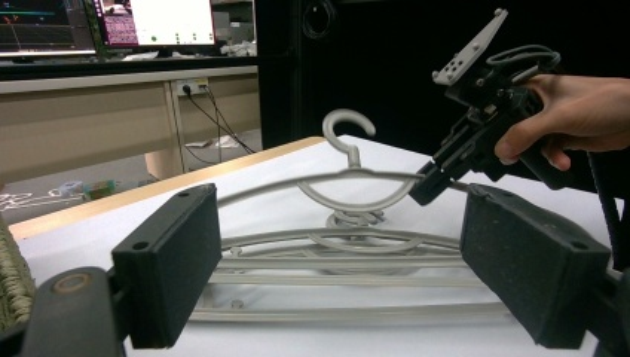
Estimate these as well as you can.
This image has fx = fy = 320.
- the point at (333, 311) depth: 272mm.
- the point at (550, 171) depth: 307mm.
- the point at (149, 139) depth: 1619mm.
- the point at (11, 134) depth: 1254mm.
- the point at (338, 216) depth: 412mm.
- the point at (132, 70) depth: 1366mm.
